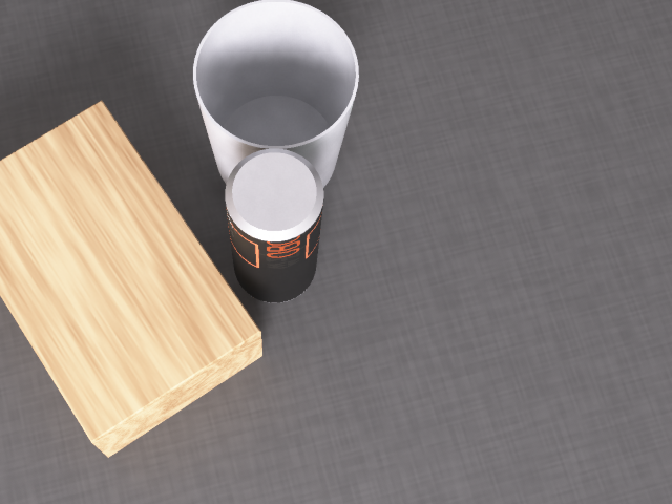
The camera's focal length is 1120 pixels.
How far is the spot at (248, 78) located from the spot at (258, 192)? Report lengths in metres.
0.153 m
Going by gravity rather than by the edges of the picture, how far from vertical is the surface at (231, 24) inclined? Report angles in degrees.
3°
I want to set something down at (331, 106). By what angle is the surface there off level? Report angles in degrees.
87°
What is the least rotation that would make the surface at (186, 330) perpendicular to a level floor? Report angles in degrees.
90°
